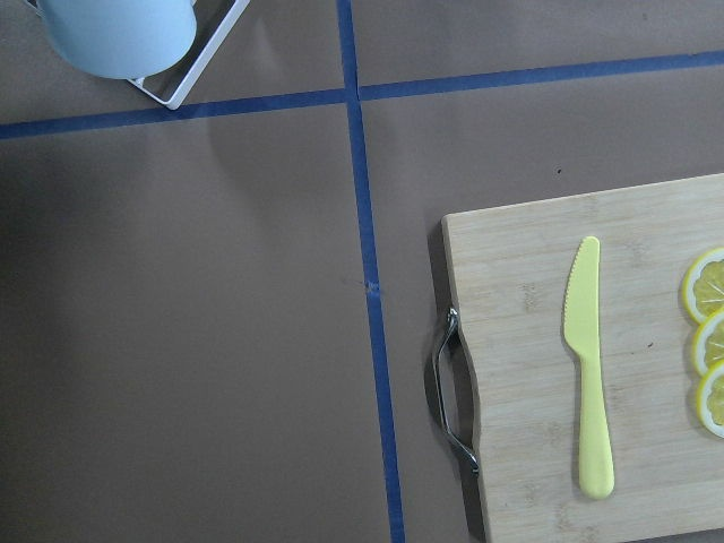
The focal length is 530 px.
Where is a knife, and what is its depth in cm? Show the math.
Location: (582, 293)
Endpoints: (578, 248), (594, 498)
Span in the image = √((594 - 578)² + (498 - 248)²) = 251 px
Real span ≈ 17.0 cm
Distance = focal length × real span / span in the image = 530 × 17.0 / 251 = 35.9 cm
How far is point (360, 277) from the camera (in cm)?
36.6
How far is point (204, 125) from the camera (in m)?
0.36
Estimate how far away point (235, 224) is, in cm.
36.5
